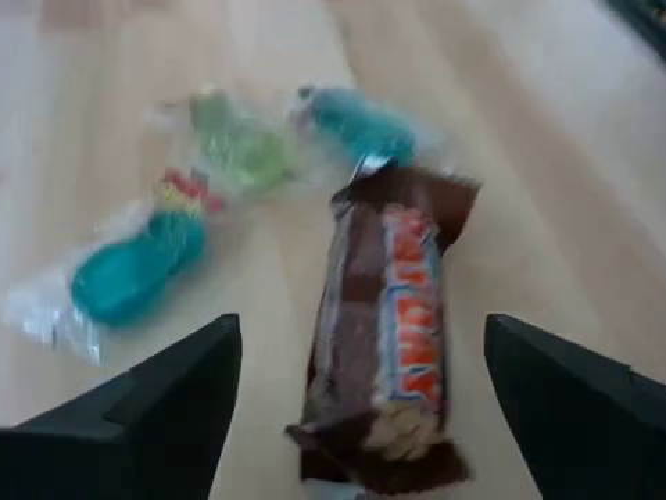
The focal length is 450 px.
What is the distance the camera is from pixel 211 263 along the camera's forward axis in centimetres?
14.3

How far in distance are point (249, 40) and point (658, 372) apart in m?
0.20

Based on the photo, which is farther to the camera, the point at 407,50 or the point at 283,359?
the point at 407,50

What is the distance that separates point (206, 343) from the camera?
0.09 meters

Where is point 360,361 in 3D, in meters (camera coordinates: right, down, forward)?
(0.006, 0.027, 0.107)

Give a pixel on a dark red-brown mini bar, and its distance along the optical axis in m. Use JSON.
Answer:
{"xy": [389, 340], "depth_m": 0.109}

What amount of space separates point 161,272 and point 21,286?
48 millimetres

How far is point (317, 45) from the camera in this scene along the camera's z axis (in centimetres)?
20.7

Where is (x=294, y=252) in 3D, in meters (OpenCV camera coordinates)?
(-0.013, 0.001, 0.147)

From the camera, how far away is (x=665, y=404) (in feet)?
0.21

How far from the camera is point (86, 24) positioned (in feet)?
0.69

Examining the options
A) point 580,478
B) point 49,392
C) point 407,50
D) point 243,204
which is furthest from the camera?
point 407,50

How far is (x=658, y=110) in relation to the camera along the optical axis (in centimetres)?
18.8

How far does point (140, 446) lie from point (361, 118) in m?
0.14

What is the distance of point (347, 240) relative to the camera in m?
0.13

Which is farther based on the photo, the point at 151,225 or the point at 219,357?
the point at 151,225

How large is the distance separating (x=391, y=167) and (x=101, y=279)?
0.306 feet

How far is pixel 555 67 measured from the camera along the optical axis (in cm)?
20.2
